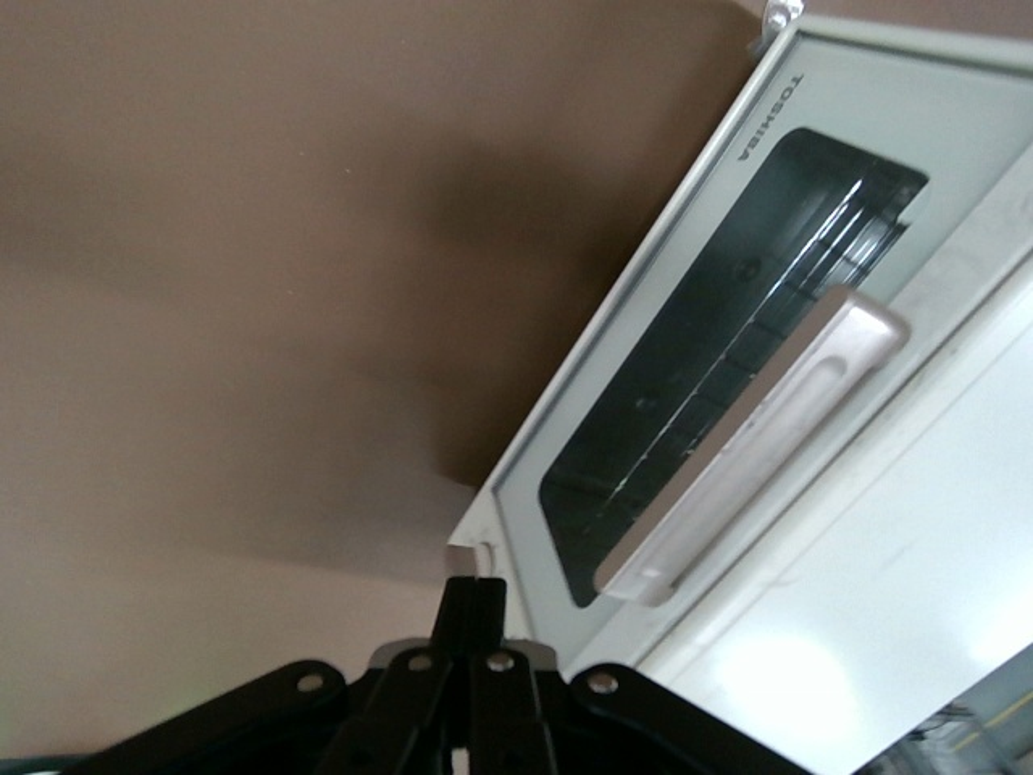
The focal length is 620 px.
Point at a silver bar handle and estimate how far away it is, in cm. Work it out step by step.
Position in the image: (759, 454)
Opposite edges: (608, 595), (878, 303)
Apparent size = sqrt((878 - 608)^2 + (595 - 303)^2) = 398 px
Real size: about 13.3 cm
Distance = focal length * real size / apparent size = 620 * 13.3 / 398 = 20.7 cm
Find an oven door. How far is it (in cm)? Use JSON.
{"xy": [646, 346], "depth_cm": 32.6}
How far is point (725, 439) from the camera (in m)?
0.200
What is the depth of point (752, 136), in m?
0.290
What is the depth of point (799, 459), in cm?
20.4
